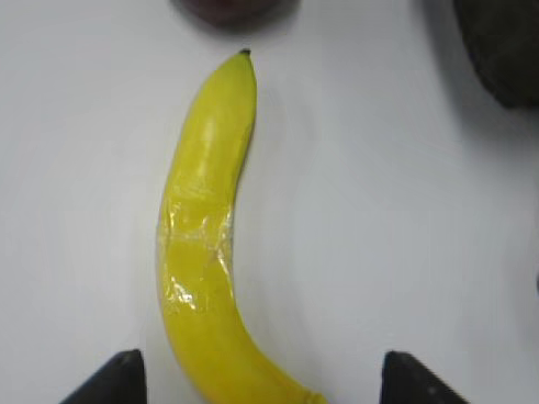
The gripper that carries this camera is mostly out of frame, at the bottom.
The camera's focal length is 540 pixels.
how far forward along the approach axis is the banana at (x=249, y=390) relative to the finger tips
9.2 centimeters
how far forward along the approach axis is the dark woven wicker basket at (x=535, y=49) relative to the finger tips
13.6 centimeters
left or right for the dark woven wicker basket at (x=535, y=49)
right
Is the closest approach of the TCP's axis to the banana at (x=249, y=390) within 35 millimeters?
no
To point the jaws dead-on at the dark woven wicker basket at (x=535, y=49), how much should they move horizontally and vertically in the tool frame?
right 11.2 centimeters / up 7.1 centimeters
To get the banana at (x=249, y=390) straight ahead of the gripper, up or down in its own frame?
down
